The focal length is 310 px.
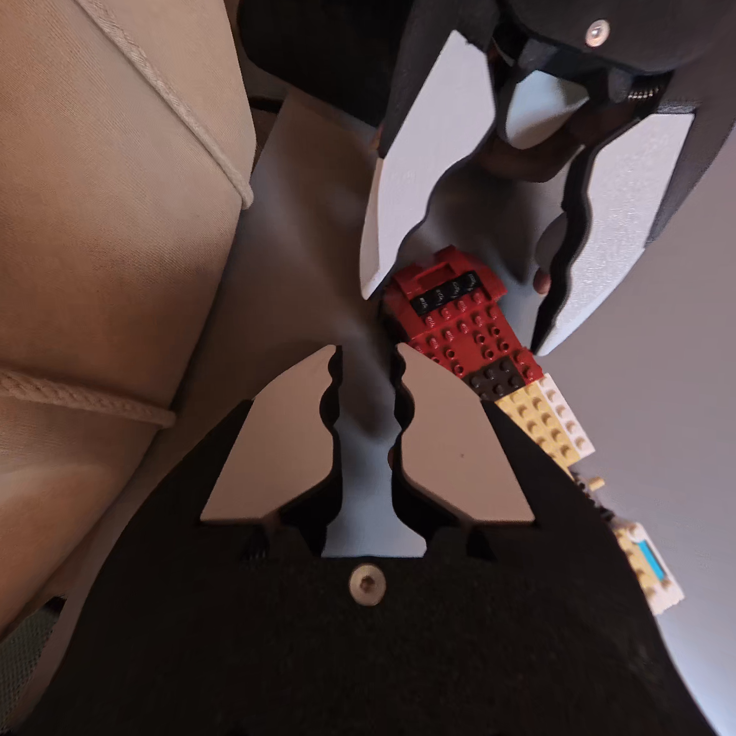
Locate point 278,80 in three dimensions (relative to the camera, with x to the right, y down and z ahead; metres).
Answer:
(-0.059, -0.189, 0.203)

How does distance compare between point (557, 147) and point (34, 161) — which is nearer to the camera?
point (34, 161)

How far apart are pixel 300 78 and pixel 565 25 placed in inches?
6.45

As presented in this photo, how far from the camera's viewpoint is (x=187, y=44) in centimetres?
11.4

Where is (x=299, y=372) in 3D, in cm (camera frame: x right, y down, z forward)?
(-2.4, 0.2, 10.8)

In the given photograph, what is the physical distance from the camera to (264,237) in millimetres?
181

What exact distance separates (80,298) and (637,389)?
250mm

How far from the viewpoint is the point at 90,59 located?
8.9 centimetres

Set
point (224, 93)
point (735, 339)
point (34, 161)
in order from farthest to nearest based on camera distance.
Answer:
point (735, 339), point (224, 93), point (34, 161)

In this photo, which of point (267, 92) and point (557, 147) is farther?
point (267, 92)

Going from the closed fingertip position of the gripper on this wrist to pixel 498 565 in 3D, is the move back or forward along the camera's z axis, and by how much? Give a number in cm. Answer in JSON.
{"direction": "back", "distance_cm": 9.2}

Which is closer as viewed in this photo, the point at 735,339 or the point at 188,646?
the point at 188,646

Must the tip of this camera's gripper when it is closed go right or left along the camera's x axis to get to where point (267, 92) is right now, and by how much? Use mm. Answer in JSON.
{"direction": "left", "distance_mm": 66}

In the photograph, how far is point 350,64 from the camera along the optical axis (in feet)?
0.592

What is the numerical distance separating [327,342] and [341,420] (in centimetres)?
4.3

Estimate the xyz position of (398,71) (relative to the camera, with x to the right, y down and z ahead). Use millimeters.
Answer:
(10, -98, 103)

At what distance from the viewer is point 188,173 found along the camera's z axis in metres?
0.126

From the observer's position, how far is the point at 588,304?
0.421ft

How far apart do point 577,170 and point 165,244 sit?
0.529ft

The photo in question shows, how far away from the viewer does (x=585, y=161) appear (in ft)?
0.361

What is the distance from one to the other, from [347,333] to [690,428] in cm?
18.8

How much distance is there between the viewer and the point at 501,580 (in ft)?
0.163

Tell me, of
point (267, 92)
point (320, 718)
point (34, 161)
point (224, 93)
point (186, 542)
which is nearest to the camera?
point (320, 718)

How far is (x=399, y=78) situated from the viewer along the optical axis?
10.3 centimetres

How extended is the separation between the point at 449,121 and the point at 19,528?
21.0cm

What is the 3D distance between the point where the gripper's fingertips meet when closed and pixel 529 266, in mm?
112

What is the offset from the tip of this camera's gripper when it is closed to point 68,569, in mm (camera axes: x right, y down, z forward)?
(-145, 106, 5)
